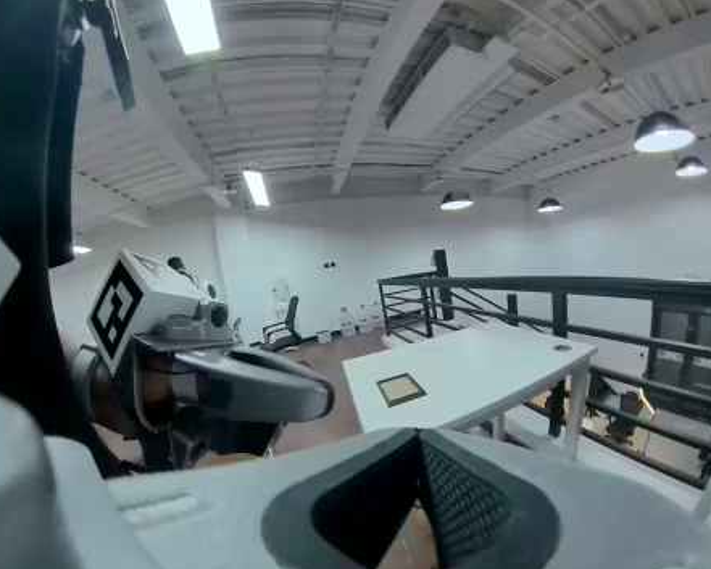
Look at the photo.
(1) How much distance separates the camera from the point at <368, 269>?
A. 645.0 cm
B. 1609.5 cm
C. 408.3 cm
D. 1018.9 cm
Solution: C
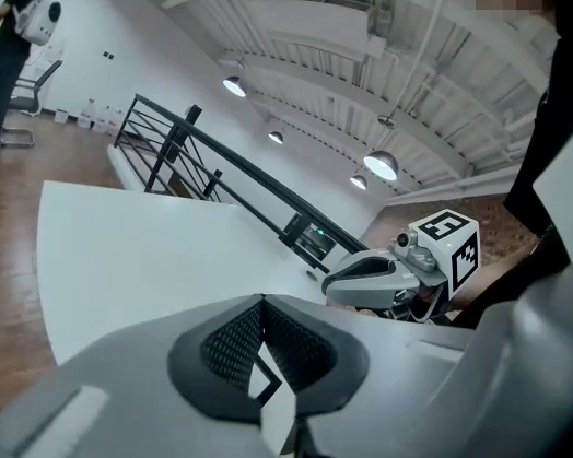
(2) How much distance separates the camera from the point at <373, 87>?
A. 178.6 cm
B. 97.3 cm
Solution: A
